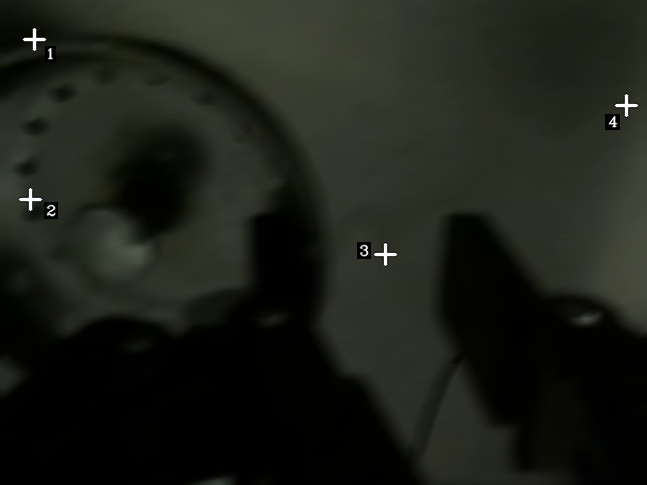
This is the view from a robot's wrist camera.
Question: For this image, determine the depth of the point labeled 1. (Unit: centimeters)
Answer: 17.8 centimetres.

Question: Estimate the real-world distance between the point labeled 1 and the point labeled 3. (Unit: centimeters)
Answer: 12.6 centimetres.

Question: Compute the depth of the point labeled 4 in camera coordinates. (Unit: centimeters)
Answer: 29.9 centimetres.

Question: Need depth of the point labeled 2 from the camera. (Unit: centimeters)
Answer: 17.5 centimetres.

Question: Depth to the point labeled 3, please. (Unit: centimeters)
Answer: 26.8 centimetres.

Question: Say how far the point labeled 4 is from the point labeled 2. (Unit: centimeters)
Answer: 19.9 centimetres.

